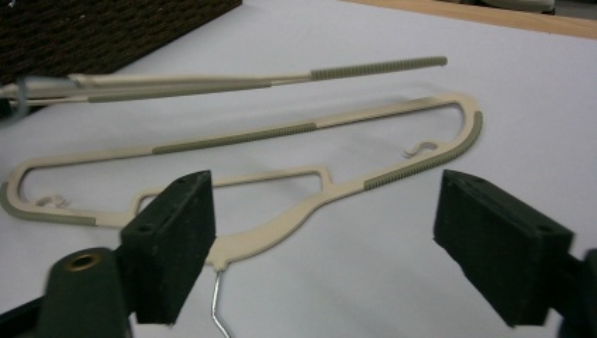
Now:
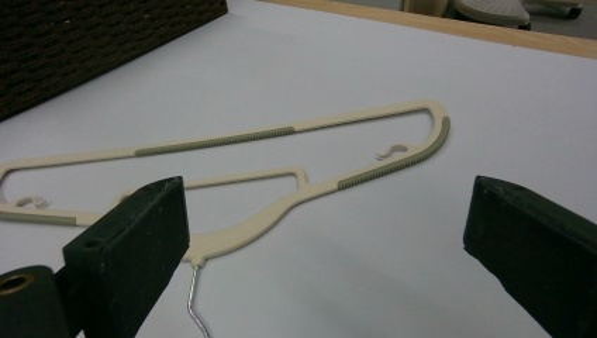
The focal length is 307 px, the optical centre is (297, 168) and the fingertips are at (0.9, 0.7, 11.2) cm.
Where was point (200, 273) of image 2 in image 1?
[223, 278]
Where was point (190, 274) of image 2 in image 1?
[213, 279]
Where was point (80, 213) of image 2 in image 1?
[101, 213]
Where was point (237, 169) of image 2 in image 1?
[258, 168]
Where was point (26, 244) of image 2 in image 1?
[47, 244]
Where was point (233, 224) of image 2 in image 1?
[255, 226]
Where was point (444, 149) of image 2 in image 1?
[476, 147]
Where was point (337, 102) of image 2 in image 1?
[360, 96]
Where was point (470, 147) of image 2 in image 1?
[506, 144]
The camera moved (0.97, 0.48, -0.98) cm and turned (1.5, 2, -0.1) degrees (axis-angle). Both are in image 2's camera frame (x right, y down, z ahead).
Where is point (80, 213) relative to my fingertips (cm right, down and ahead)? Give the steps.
Same point in image 1: (101, 213)
Lens distortion: small
With the camera's turn undone = (101, 213) rotated by (-1.5, -2, 0.1) degrees = (85, 222)
Disparity in y = 222 - 213 = 9 px, too small to triangulate
Estimated depth: about 23.4 cm
Right of the camera: about -16.7 cm
Down from the camera: about 3.4 cm
Offset = (right, down, depth) - fingertips = (-16.7, 3.4, 23.4) - (0.9, 0.7, 11.2) = (-17.6, 2.7, 12.2) cm
Would closing now pinch that exact spot? no
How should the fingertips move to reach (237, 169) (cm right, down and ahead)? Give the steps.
Same point in image 1: (258, 168)
Lens distortion: small
With the camera's turn undone = (258, 168) rotated by (-1.5, -2, 0.1) degrees = (247, 176)
Disparity in x = 247 - 237 = 10 px
Pixels from centre = 247 - 297 = -50 px
Depth = (focal length * move right - pixels from centre * move ahead) / disparity = (307 * 0.97 - (-50) * (-0.98)) / 10 = (297.79 - 49) / 10 = 248.79 / 10 = 24.9 cm
Right of the camera = (x - centre x) * depth / focal length = (237 - 297) * 24.9 / 307 = -4.9 cm
Down from the camera = (y - centre y) * depth / focal length = (169 - 168) * 24.9 / 307 = 0.1 cm
Offset = (right, down, depth) - fingertips = (-4.9, 0.1, 24.9) - (0.9, 0.7, 11.2) = (-5.8, -0.6, 13.7) cm
Would closing now pinch that exact spot? no
